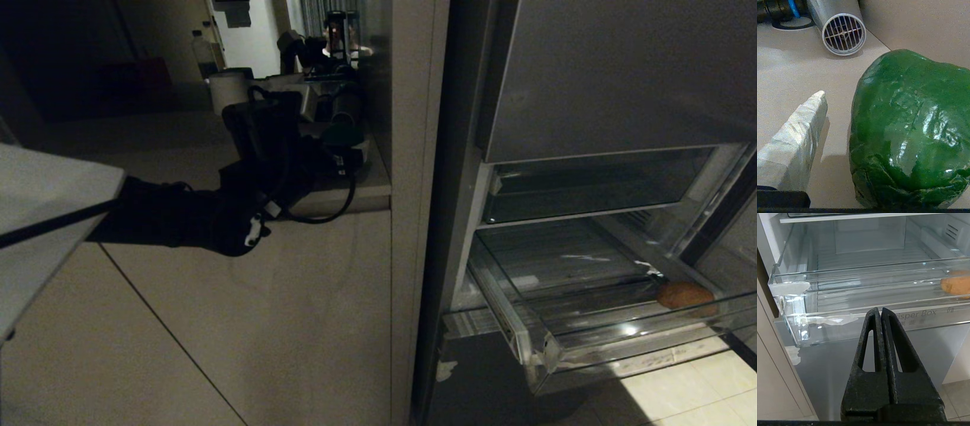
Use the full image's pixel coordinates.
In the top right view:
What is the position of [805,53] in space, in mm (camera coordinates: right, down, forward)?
(-83, -78, 291)

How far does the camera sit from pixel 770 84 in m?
0.24

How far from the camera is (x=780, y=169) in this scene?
7.7 centimetres

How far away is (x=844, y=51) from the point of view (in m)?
0.26

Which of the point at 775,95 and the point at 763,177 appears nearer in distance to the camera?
the point at 763,177

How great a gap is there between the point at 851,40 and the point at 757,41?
167 mm

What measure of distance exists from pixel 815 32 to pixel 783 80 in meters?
0.13

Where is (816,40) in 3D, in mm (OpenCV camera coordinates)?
(-73, -106, 318)

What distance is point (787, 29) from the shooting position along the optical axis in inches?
13.79

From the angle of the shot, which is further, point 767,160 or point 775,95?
point 775,95

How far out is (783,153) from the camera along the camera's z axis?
8.4 cm

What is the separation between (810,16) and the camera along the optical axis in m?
0.37

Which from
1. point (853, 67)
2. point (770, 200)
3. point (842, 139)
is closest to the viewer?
point (770, 200)

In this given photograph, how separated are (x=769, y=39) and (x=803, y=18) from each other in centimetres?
8.5

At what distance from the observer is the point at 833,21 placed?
24.0 centimetres

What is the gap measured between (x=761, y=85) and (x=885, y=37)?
0.18m

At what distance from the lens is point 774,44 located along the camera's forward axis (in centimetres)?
31.5
